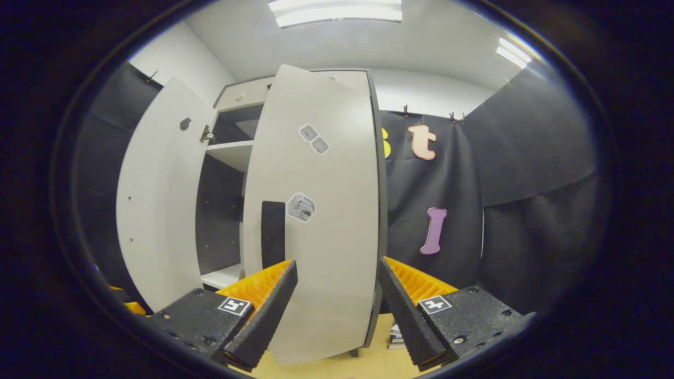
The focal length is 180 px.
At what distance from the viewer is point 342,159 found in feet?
1.137

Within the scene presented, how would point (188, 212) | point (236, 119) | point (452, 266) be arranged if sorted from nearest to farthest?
point (188, 212), point (236, 119), point (452, 266)

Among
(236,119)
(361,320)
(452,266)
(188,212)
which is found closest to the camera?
(361,320)

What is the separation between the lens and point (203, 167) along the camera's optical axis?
411 mm

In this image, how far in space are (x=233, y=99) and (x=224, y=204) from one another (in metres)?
0.409

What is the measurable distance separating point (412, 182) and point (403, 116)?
1.745 ft

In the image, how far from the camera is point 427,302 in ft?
0.211

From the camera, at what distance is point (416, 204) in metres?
0.847

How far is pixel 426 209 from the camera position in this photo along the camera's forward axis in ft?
2.734

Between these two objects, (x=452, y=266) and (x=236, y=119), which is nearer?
(x=236, y=119)

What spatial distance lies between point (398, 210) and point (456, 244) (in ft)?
1.404

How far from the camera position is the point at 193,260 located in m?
0.322

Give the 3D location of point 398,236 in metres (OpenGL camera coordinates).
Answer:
(0.312, -0.268, -0.821)

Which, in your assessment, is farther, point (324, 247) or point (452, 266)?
point (452, 266)

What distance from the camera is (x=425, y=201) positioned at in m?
0.844

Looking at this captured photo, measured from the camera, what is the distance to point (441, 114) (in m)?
0.999

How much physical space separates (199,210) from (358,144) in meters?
0.480

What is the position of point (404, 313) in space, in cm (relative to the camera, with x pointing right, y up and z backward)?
(3.9, -7.9, -6.9)

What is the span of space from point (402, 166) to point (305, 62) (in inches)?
62.51

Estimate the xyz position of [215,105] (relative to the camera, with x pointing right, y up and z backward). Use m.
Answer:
(-0.411, 0.326, -0.422)

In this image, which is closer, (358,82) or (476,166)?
(358,82)

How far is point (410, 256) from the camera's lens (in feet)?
2.597

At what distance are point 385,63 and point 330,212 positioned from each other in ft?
6.310
